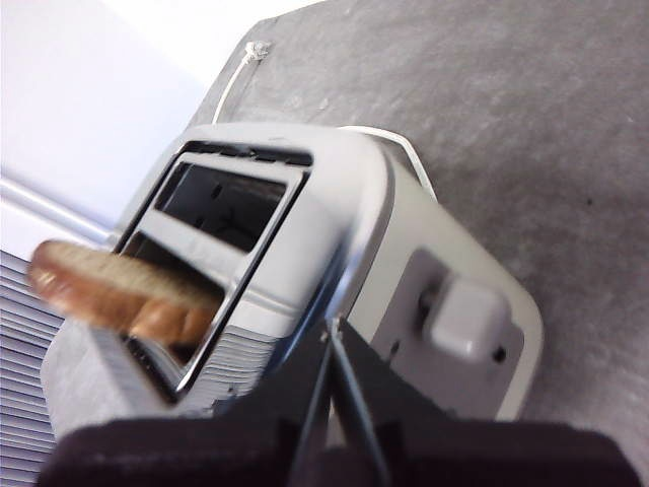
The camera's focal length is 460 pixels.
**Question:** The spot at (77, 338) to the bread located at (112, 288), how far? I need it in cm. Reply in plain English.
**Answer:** Measured in 3D, the distance from the spot at (77, 338) to the bread located at (112, 288) is 66 centimetres.

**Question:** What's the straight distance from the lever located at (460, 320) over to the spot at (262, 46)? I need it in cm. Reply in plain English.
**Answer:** The vector from the lever located at (460, 320) to the spot at (262, 46) has a length of 76 centimetres.

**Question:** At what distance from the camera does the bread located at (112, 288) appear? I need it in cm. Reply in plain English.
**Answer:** The z-distance from the camera to the bread located at (112, 288) is 21 centimetres.

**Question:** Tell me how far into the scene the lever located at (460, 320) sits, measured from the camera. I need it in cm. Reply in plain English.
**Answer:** The estimated depth of the lever located at (460, 320) from the camera is 17 centimetres.

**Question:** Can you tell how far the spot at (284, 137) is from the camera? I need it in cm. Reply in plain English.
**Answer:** From the lens, the spot at (284, 137) is about 22 centimetres away.

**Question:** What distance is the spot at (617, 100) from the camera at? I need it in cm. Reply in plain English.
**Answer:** The distance between the camera and the spot at (617, 100) comes out to 32 centimetres.

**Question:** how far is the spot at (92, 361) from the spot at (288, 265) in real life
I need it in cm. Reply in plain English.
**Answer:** In the real scene, the spot at (288, 265) and the spot at (92, 361) are separated by 63 centimetres, point to point.

